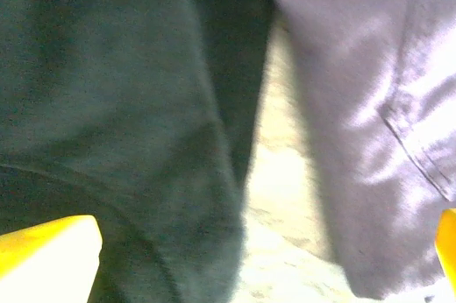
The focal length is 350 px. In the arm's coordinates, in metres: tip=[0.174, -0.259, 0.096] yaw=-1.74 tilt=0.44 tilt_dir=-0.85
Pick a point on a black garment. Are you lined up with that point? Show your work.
Black garment: at (120, 52)
Where the gripper would land: (222, 160)
Gap right in the image: about -0.042 m
Gap up in the image: about 0.050 m
Image right, in the arm's axes = (cos(yaw), sin(yaw)) = (cos(-1.74), sin(-1.74)) = (-0.168, -0.986)
Image up, in the arm's axes = (-sin(yaw), cos(yaw)) = (0.986, -0.168)
Move = gap right * image right + gap up * image up = -0.042 * (-0.168, -0.986) + 0.050 * (0.986, -0.168) = (0.056, 0.033) m
Target = tip + move = (0.174, -0.259) + (0.056, 0.033) = (0.230, -0.226) m
Length of the move = sqrt(0.056^2 + 0.033^2) = 0.065 m
Lined up (within 0.02 m)? 0.065 >= 0.02, so no
